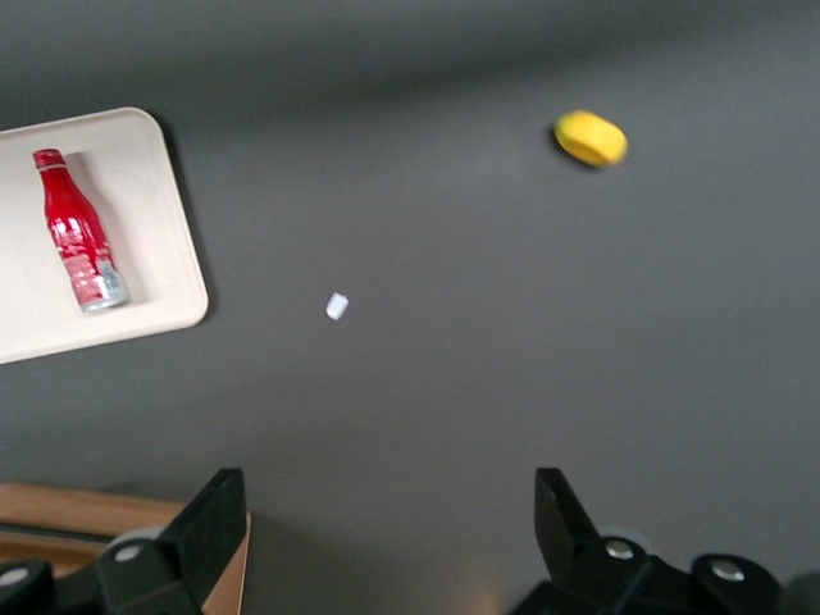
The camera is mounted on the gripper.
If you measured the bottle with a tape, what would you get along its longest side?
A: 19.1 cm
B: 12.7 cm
A: 19.1 cm
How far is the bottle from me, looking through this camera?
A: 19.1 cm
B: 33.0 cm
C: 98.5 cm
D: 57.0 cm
D: 57.0 cm
